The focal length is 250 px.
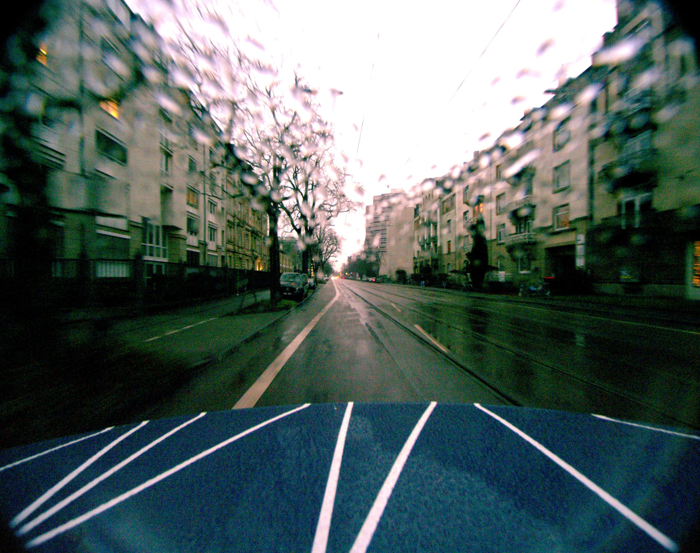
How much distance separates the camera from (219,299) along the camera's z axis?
48.7 ft

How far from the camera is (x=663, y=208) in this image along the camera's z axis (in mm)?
14189

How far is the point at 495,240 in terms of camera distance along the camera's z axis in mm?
28999

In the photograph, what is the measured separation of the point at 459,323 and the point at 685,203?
16.3 meters

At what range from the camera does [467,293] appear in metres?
22.3

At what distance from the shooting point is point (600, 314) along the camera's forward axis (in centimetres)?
1094

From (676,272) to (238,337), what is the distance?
22434 millimetres

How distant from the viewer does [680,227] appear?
13.5 metres

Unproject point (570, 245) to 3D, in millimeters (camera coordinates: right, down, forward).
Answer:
(17485, -2730, 19641)

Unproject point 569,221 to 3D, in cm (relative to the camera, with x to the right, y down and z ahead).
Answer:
(1961, -517, 2214)

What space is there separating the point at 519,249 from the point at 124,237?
106 feet

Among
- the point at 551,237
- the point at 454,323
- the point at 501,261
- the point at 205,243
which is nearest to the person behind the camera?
the point at 454,323

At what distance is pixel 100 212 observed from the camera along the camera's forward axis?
419 centimetres

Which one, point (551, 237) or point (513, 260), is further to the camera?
point (513, 260)

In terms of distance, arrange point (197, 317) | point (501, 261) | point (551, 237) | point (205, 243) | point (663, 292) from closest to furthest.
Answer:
point (197, 317) → point (663, 292) → point (551, 237) → point (205, 243) → point (501, 261)

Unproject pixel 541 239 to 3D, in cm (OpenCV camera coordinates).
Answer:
(1717, -360, 2224)

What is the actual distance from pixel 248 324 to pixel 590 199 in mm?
24562

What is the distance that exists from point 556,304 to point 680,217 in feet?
27.0

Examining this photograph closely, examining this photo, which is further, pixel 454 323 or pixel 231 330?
pixel 454 323

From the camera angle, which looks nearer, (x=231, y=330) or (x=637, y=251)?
(x=231, y=330)

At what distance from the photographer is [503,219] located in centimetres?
2778

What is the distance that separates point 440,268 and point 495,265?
1394 cm

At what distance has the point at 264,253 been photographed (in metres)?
45.2
